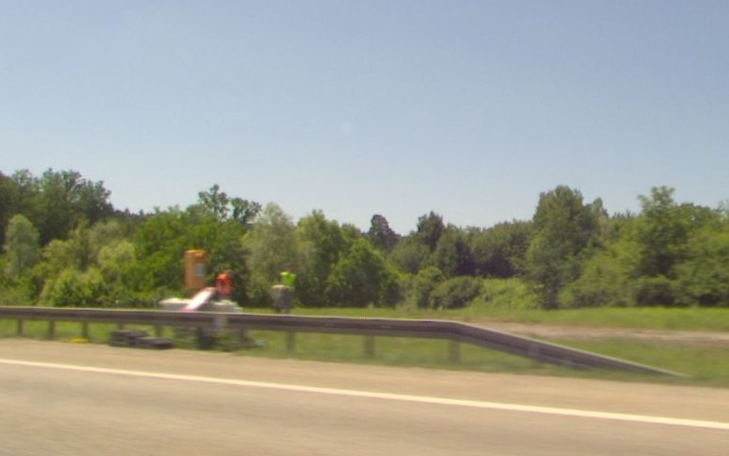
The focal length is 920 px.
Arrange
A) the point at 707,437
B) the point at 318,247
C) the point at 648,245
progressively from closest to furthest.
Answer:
the point at 707,437, the point at 648,245, the point at 318,247

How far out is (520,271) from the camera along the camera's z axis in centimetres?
6836

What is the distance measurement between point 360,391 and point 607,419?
3617 mm

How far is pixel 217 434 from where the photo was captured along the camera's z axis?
29.1 ft

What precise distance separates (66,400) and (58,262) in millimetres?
64677

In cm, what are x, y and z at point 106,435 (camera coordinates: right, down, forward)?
(-233, 185, 885)

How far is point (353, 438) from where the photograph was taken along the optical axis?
8427mm

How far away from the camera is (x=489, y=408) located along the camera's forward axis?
10176 millimetres

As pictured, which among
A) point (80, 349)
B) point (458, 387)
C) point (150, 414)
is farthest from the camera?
point (80, 349)

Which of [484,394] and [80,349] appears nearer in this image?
[484,394]

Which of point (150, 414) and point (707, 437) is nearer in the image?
point (707, 437)

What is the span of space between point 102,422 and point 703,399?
6.79m

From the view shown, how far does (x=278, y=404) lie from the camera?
35.7 ft

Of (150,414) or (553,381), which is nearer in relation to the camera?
(150,414)

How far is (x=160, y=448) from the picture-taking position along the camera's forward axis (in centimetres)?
820

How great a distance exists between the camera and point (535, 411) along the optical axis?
996 centimetres

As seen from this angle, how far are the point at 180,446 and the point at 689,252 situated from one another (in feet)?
136

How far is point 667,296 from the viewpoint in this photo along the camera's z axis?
43.3 metres

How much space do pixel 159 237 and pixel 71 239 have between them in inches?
297

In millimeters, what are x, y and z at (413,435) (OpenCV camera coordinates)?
(457, 1842, 8446)

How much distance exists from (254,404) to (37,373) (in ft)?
16.9

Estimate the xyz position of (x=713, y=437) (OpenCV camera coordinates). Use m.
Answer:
(3.24, 1.87, 8.12)

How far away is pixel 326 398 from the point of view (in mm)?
11227
